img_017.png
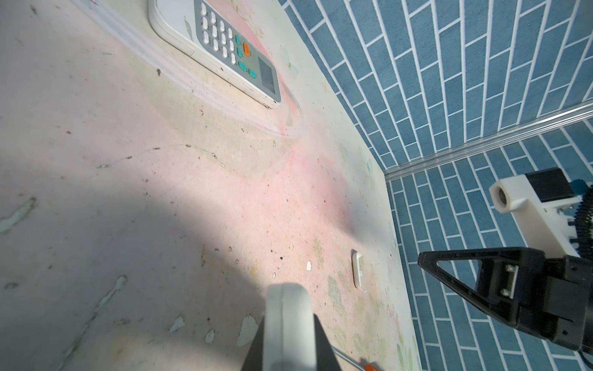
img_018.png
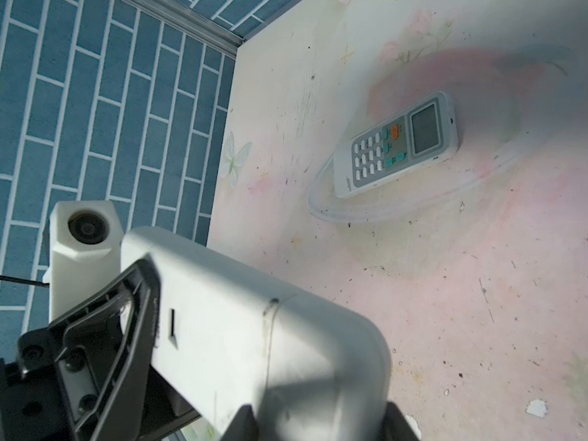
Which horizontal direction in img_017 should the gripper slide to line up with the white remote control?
left
